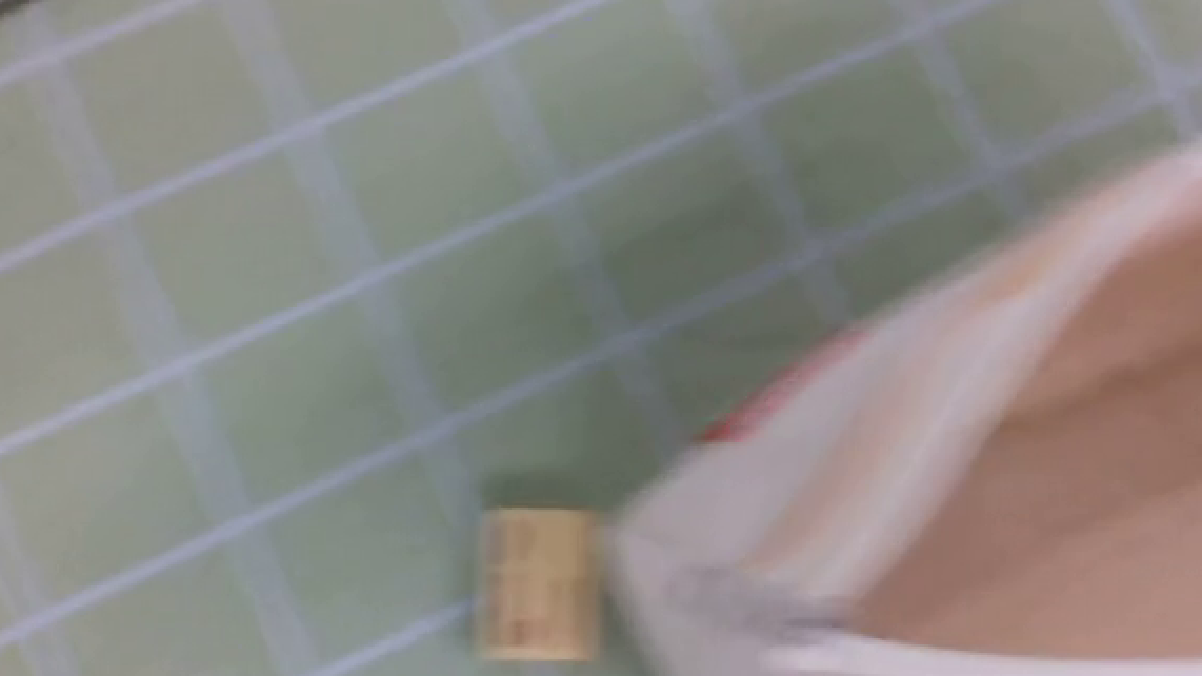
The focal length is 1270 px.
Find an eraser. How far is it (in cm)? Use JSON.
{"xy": [539, 582], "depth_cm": 29.2}
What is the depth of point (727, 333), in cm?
30.8
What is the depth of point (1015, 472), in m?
0.290
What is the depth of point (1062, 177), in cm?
31.9
